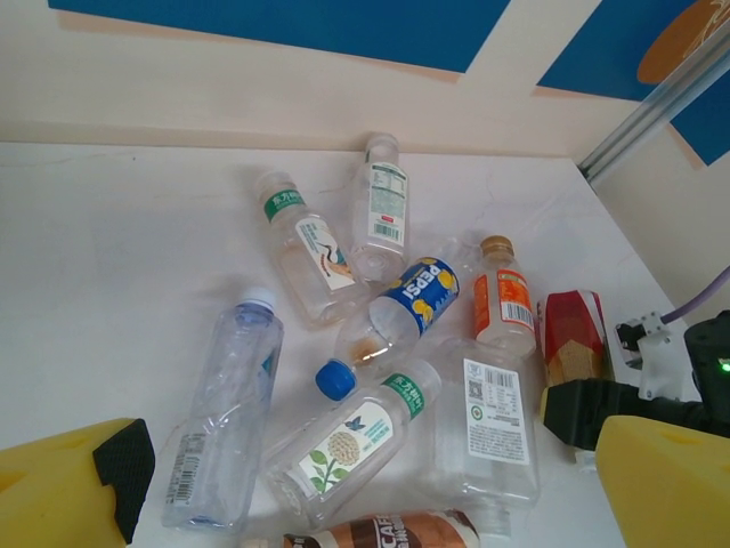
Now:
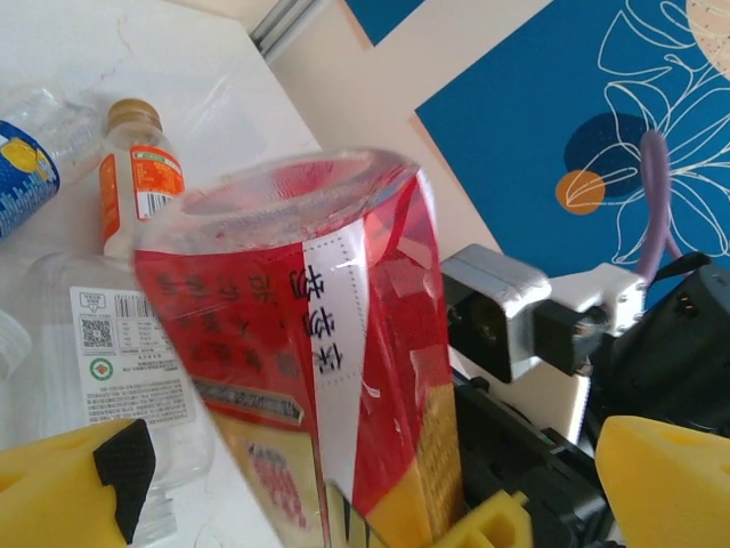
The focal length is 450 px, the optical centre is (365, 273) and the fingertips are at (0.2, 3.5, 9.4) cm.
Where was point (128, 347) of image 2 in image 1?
[491, 403]
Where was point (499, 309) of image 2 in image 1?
out of view
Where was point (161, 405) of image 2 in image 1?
[508, 447]
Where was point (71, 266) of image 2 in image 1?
[463, 346]
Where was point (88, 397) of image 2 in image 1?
[469, 428]
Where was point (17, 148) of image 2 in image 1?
[444, 275]
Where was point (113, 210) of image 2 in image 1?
[485, 312]
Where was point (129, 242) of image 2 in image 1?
[494, 335]
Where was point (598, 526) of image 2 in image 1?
out of view
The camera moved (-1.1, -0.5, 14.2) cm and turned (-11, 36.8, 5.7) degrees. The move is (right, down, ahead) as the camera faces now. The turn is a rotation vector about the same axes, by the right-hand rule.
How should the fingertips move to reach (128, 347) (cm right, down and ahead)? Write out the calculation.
In image 1: (491, 403)
Lens distortion: small
Corrected for the turn = (491, 403) rotated by (11, -36.8, -5.7) degrees = (199, 315)
Parallax in x = 199 - 128 = 71 px
Pixels from centre = 199 - 365 = -166 px
Depth = (focal length * move right - pixels from centre * move ahead) / parallax = (450 * (-1.1) - (-166) * 14.2) / 71 = (-495 - (-2357.2)) / 71 = 1862.2 / 71 = 26.2 cm
Right of the camera ~ -14.0 cm
Down from the camera ~ 4.4 cm
Offset = (right, down, depth) - fingertips = (-14.0, 4.4, 26.2) - (0.2, 3.5, 9.4) = (-14.2, 0.9, 16.8) cm
Would the fingertips close on that exact spot? no
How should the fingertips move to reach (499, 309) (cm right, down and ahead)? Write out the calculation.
In image 1: out of view, so can't triangulate
Depth ~ 14.9 cm
Right of the camera = (x - centre x) * depth / focal length = (499 - 365) * 14.9 / 450 = 4.4 cm
Down from the camera = (y - centre y) * depth / focal length = (309 - 273) * 14.9 / 450 = 1.2 cm
Offset = (right, down, depth) - fingertips = (4.4, 1.2, 14.9) - (0.2, 3.5, 9.4) = (4.2, -2.3, 5.5) cm
Would the fingertips close on that exact spot? no
